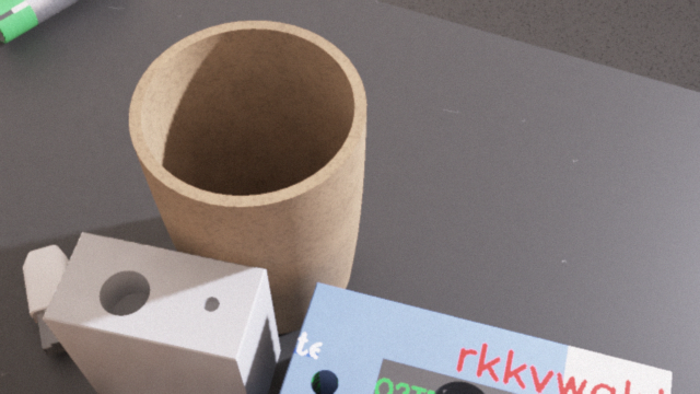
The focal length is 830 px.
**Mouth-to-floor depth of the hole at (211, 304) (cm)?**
0.3

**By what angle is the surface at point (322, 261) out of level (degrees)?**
88

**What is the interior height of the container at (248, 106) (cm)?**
9.4

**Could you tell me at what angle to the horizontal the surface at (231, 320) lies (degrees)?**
0

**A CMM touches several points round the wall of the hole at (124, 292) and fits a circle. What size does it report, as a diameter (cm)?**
1.5

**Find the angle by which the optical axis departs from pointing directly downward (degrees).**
33

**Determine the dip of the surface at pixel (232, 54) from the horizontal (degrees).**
90

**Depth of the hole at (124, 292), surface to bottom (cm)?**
1.6

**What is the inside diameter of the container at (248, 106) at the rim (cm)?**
6.5

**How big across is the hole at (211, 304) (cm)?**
0.5

